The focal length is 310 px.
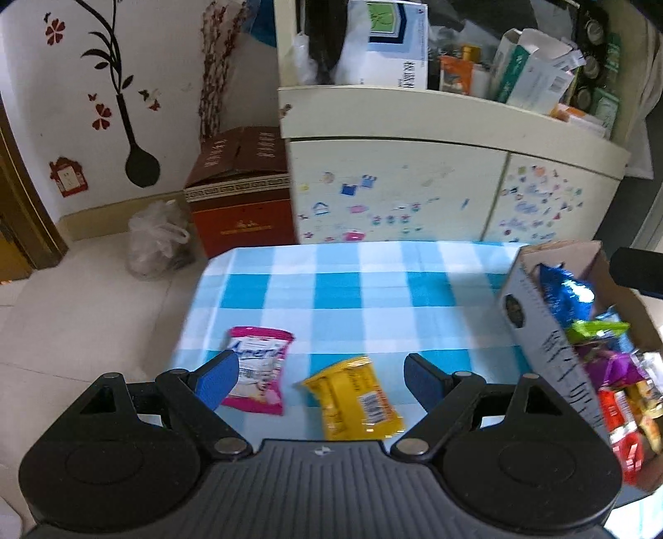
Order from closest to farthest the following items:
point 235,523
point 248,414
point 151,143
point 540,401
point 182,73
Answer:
point 235,523 → point 540,401 → point 248,414 → point 182,73 → point 151,143

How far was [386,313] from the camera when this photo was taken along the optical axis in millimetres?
327

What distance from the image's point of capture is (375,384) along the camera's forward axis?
0.844 ft

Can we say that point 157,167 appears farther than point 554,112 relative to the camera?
Yes

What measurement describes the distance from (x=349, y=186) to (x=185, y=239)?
48.7 centimetres

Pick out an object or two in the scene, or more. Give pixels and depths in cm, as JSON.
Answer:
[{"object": "cream cabinet", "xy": [414, 186], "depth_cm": 34.6}, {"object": "blue-and-white checked tablecloth", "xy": [331, 290], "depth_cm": 35.3}, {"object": "red-brown carton", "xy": [240, 186], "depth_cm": 52.9}, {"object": "plastic bag", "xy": [157, 240], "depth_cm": 65.7}, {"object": "cardboard box", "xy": [551, 352], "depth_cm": 23.1}, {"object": "pink snack packet", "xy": [261, 369], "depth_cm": 27.4}]

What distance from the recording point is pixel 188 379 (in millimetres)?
98

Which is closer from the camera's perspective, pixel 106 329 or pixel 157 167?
pixel 106 329

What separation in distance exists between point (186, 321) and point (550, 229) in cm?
54.2

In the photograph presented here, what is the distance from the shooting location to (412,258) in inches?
15.01

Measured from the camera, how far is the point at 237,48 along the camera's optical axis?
0.55 meters

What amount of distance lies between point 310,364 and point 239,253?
19.0cm

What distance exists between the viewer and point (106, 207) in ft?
2.79

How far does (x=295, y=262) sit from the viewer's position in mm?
386

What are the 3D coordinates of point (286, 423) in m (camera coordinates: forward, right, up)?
(0.251, -0.032, -0.123)

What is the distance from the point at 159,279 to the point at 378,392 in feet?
2.35

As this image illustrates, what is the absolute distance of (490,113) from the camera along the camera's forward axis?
10.57 inches

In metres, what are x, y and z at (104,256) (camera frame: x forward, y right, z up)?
(0.846, -0.734, 0.095)
